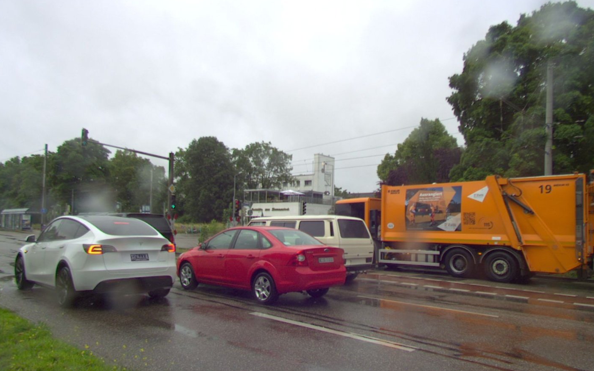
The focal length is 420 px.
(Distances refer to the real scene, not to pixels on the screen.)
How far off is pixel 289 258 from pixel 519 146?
2313cm

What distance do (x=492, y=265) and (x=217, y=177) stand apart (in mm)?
70363

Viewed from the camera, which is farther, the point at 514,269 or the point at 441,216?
the point at 441,216

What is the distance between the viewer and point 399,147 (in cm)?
6138

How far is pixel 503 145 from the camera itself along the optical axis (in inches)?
1140

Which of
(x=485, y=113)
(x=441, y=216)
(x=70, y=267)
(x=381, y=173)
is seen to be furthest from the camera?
(x=381, y=173)

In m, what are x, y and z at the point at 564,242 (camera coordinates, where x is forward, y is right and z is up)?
(12.06, 7.73, -1.60)

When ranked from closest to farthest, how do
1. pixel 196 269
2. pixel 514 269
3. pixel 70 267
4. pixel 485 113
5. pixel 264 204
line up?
pixel 70 267
pixel 196 269
pixel 514 269
pixel 485 113
pixel 264 204

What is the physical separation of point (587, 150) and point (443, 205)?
22982 mm

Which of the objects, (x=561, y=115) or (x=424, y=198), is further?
(x=561, y=115)

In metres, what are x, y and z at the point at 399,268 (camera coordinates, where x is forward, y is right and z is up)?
(15.33, 3.74, -2.96)

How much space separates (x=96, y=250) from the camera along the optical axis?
6.77m

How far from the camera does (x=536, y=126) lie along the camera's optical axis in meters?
25.7

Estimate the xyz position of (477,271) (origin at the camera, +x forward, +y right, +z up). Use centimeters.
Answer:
(1334, 575, -269)

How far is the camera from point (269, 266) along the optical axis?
788 centimetres

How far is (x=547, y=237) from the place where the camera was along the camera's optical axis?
12.3 meters

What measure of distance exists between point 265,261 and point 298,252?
0.77m

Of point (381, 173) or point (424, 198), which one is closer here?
point (424, 198)

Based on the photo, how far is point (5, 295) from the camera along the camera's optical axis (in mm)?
8336

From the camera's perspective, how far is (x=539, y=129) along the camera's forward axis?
83.0 ft

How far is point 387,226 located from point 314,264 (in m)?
8.98

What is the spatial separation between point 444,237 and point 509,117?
19.1m

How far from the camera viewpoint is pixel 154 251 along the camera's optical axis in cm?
728
